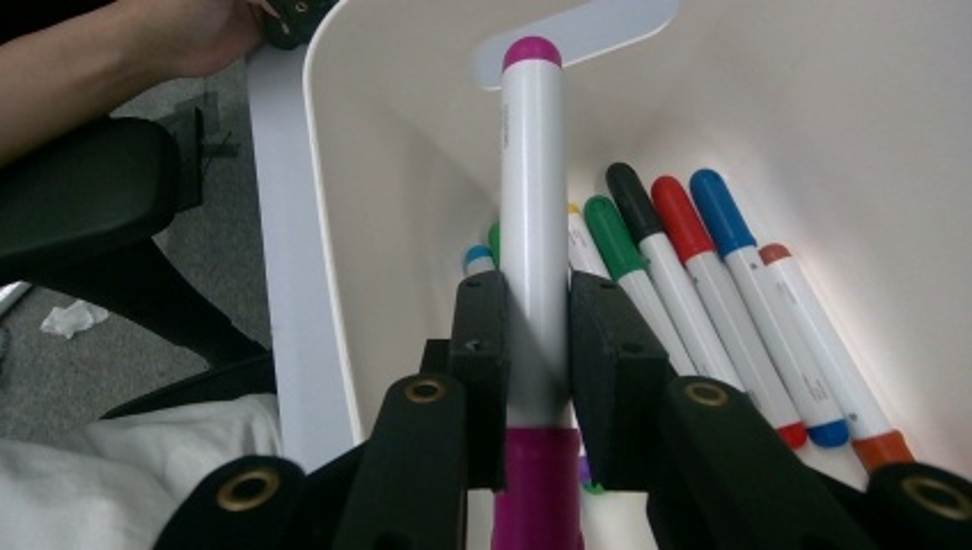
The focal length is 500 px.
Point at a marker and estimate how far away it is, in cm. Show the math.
Pixel: (819, 409)
Endpoints: (699, 171), (836, 445)
Size in pixels = √((836 − 699)² + (445 − 171)²) = 306 px
Actual size ≈ 13.3 cm
Depth = focal length × actual size / size in pixels = 500 × 13.3 / 306 = 21.7 cm
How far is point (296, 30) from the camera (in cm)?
26.4
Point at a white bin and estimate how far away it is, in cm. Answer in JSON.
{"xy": [805, 97], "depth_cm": 20.1}
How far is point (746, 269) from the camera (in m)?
0.227
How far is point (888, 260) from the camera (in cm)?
19.3
